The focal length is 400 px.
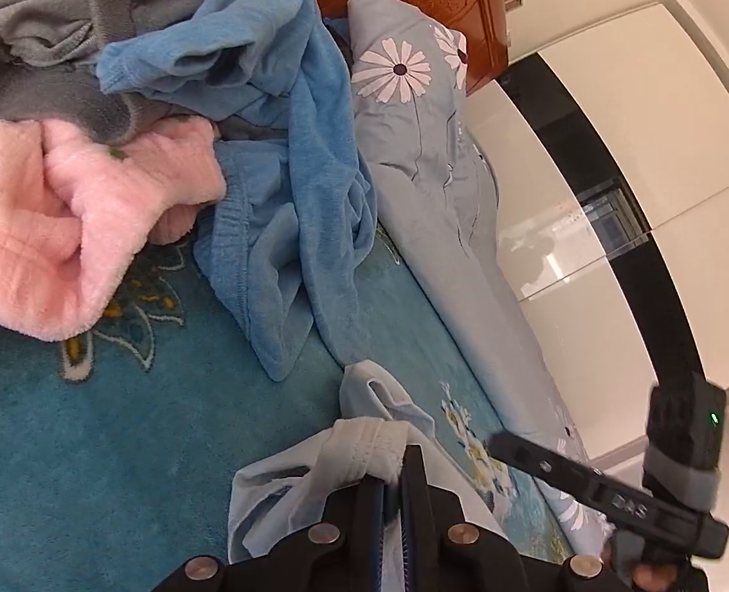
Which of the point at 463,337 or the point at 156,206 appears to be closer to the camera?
the point at 156,206

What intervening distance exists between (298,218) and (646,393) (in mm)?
2189

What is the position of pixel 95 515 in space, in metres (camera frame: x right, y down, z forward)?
(-0.110, 0.082, 0.112)

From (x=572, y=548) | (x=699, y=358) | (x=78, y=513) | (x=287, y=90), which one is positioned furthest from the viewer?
(x=699, y=358)

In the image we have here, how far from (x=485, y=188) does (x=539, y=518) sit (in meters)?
1.163

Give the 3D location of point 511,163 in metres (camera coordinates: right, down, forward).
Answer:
(0.712, -0.678, 1.794)

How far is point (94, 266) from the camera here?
0.468ft

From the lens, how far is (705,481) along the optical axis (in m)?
0.145

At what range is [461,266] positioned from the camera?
2.588 ft

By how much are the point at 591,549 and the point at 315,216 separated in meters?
0.908

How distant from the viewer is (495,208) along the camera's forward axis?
61.76 inches

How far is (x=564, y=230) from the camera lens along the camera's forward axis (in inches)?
69.28

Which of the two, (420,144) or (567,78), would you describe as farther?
(567,78)

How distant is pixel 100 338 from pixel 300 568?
155 millimetres

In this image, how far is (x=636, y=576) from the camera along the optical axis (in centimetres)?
15.4

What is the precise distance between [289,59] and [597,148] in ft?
6.258

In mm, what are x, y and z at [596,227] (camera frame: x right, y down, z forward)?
(1137, -374, 1699)

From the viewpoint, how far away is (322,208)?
31.0cm

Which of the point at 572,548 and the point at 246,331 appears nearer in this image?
the point at 246,331

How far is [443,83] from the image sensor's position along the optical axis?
2.417 feet

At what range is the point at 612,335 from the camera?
174.7 cm

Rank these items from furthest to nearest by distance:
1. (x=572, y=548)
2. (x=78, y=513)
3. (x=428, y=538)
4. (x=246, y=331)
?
(x=572, y=548), (x=246, y=331), (x=78, y=513), (x=428, y=538)

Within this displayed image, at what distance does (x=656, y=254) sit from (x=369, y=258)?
180.4 centimetres
